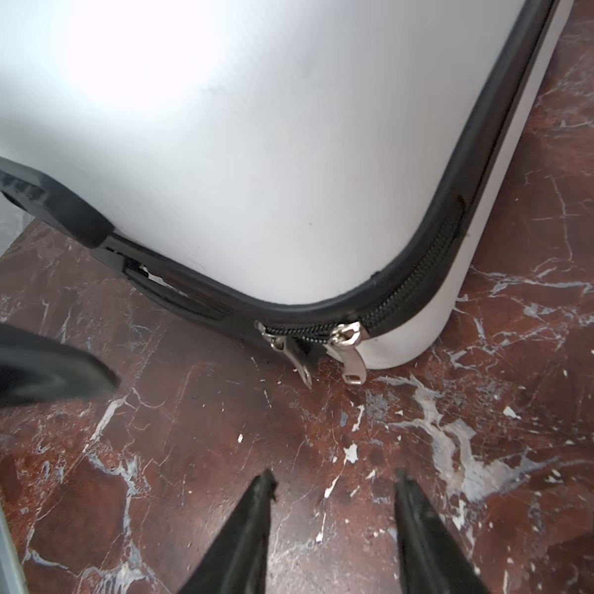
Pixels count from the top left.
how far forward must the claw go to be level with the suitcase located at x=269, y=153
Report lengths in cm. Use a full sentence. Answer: The forward distance from the fingertips along the gripper's axis to the suitcase located at x=269, y=153 is 1.5 cm.
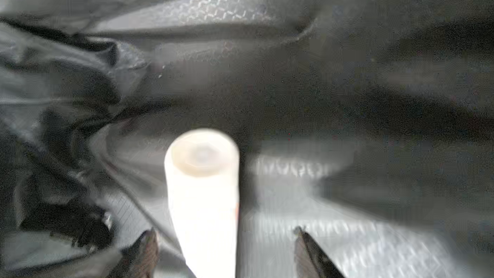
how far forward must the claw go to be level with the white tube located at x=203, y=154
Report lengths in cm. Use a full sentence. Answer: The forward distance from the fingertips along the gripper's axis to the white tube located at x=203, y=154 is 2.3 cm.
